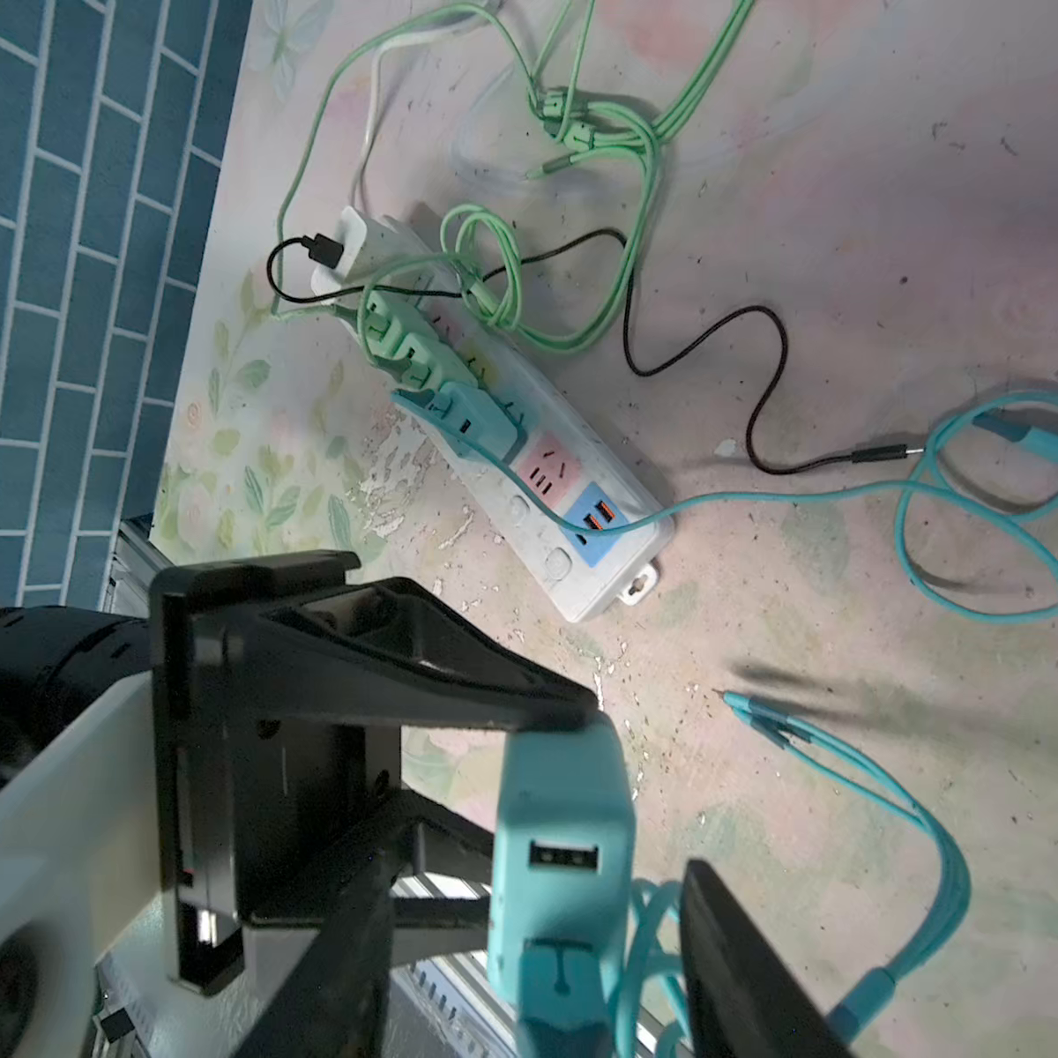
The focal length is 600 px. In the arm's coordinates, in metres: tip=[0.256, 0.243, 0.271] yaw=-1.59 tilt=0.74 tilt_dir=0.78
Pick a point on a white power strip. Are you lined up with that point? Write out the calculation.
White power strip: at (591, 570)
Going straight down, the gripper lands at: (558, 862)
Offset right in the picture ≈ -0.100 m (as if seen from straight overhead; perspective puts the point's pixel right of the landing spot)
Offset up in the picture ≈ 0.047 m
Picture right, in the arm's axes = (cos(yaw), sin(yaw)) = (cos(-1.59), sin(-1.59)) = (-0.019, -1.000)
Picture up, in the arm's axes = (-sin(yaw), cos(yaw)) = (1.000, -0.019)
Move = offset right · picture right + offset up · picture up = -0.100 · (-0.019, -1.000) + 0.047 · (1.000, -0.019) = (0.049, 0.099) m
New position = tip + move = (0.256, 0.243) + (0.049, 0.099) = (0.305, 0.342) m
Length of the move = √(0.049² + 0.099²) = 0.110 m
Lined up (within 0.02 m)? 0.110 ≥ 0.02, so no
